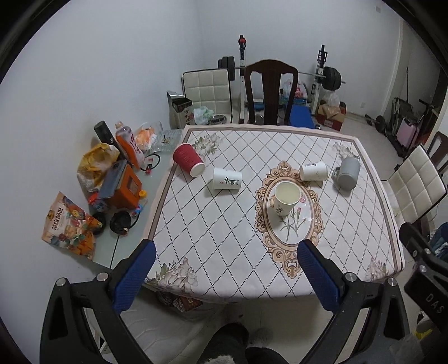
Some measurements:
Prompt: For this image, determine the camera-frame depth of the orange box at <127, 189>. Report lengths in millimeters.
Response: 508 millimeters.

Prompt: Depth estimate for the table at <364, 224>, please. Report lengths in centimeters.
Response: 43.6 centimeters.

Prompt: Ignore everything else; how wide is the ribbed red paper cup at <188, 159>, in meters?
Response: 0.077 meters.

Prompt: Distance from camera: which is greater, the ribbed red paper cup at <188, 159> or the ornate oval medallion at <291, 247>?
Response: The ribbed red paper cup.

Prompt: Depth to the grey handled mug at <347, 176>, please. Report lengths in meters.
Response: 0.477 meters.

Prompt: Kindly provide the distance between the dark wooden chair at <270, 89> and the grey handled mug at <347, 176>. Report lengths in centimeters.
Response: 97.8 centimeters.

